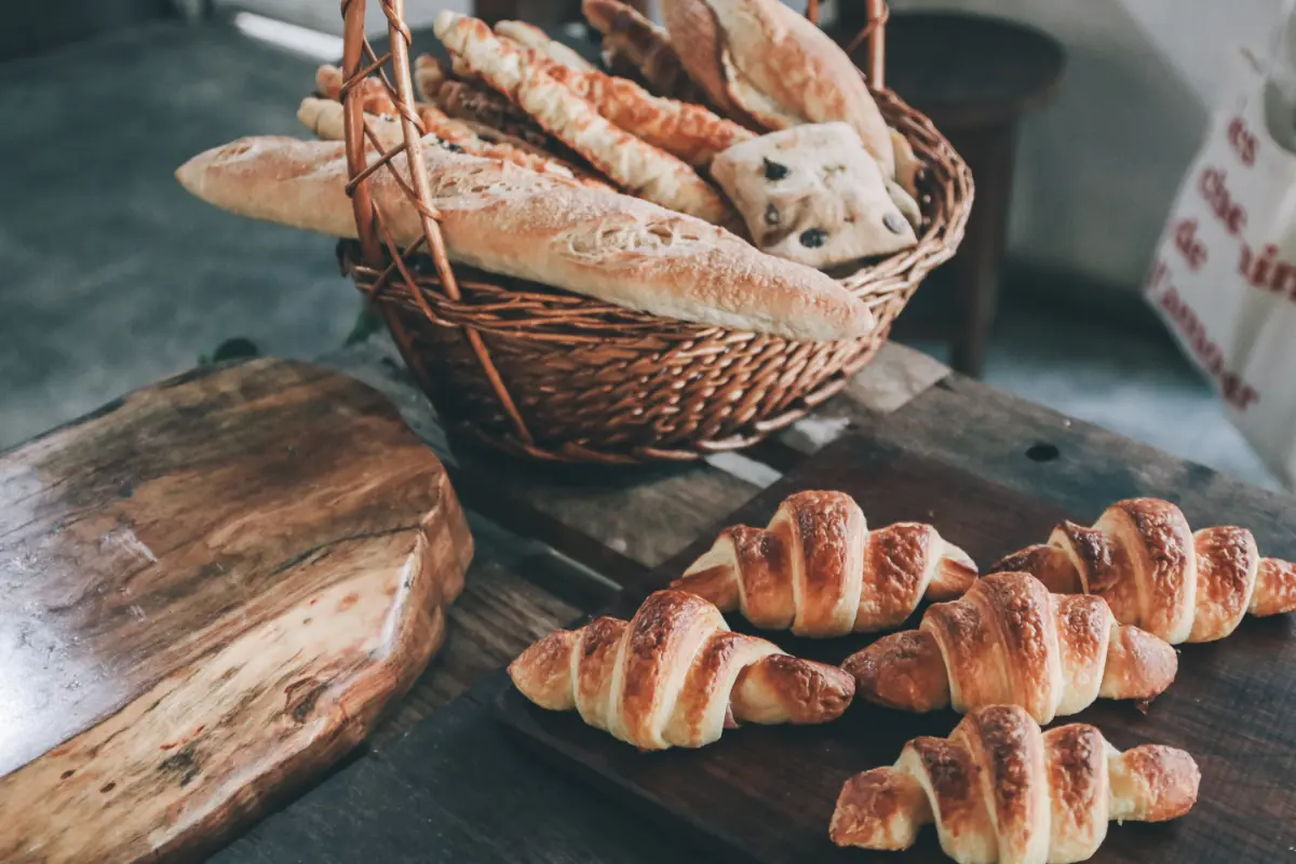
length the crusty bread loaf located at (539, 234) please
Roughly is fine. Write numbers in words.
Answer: thirty-five centimetres
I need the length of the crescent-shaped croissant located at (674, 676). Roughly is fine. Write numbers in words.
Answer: fifteen centimetres
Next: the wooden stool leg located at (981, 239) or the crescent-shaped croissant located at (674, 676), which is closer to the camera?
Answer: the crescent-shaped croissant
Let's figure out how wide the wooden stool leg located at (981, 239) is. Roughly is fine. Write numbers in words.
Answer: four centimetres
